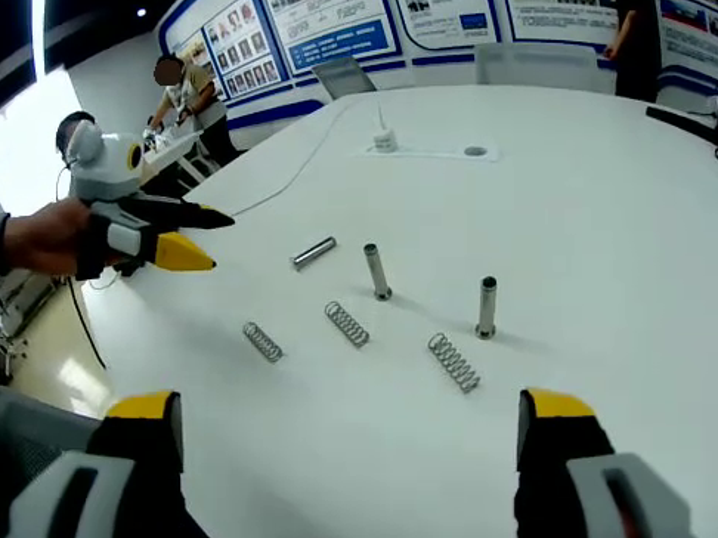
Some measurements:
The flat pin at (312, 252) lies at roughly 0.362 m from the camera.
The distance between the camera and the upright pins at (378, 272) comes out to 0.271 m.
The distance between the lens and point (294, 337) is 0.284 m.
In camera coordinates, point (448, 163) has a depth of 0.462 m.
